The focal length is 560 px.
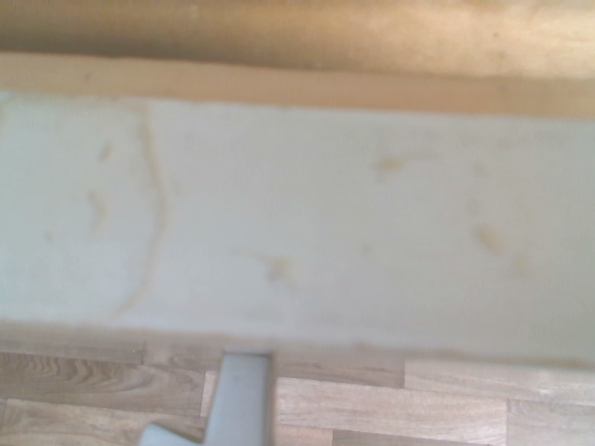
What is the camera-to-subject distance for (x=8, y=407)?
2.815 ft

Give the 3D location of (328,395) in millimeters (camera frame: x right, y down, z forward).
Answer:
(44, 262, 840)

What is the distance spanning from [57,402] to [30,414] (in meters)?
0.044

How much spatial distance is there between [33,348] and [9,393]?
0.241 feet

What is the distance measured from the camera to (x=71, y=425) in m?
0.848

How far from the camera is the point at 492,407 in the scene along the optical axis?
82.5 cm

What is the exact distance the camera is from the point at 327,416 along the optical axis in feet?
2.735

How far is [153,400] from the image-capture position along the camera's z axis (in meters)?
0.850

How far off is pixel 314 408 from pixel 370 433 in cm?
8.8

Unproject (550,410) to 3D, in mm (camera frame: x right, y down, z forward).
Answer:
(364, 277, 821)

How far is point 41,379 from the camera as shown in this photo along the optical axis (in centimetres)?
86.4

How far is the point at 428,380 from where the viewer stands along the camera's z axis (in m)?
0.838

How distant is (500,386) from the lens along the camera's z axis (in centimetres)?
83.1

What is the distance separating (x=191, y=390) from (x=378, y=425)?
282mm

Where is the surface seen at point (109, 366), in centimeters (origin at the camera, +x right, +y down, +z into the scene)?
(-28.8, 22.5, 86.4)

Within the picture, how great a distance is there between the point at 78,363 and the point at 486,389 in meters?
0.612

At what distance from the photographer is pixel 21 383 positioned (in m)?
0.865

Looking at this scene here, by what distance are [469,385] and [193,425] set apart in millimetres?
411
